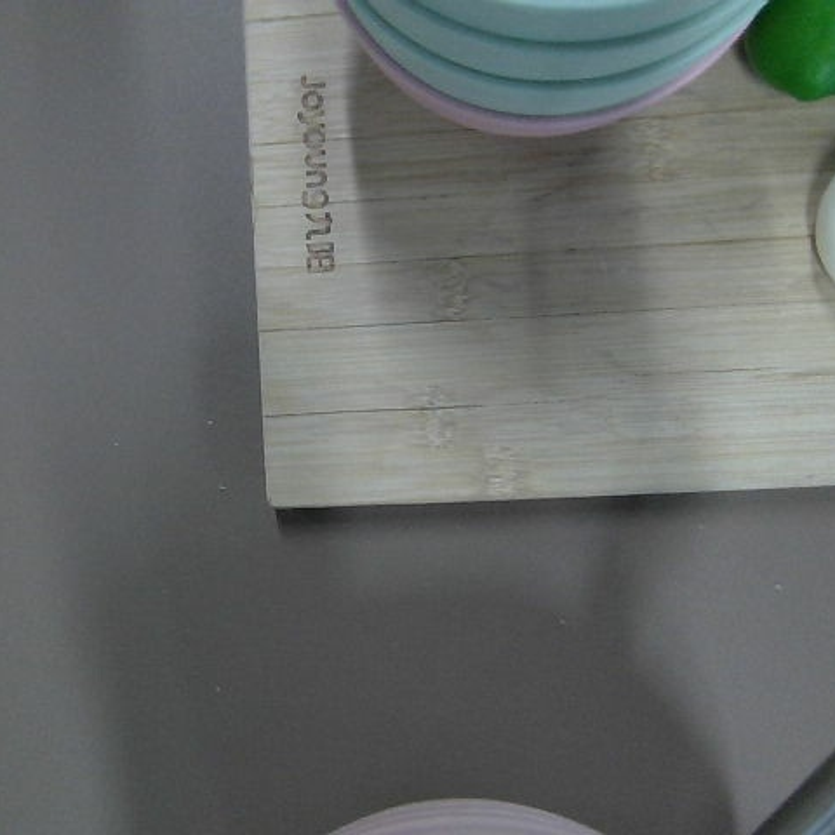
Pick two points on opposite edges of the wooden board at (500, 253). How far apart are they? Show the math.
Physical size ≈ 19.4 cm
Endpoints: (256, 253), (811, 253)
Apparent size = 811 - 256 = 555 px
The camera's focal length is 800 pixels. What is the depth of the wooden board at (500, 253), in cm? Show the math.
Depth = focal length · physical size / apparent size = 800 · 19.4 / 555 = 28.0 cm
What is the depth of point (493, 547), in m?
0.297
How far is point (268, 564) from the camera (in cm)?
30.5
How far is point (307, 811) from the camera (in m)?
0.306
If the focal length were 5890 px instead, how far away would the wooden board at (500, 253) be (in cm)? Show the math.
Depth = focal length · physical size / apparent size = 5890 · 19.4 / 555 = 205.9 cm
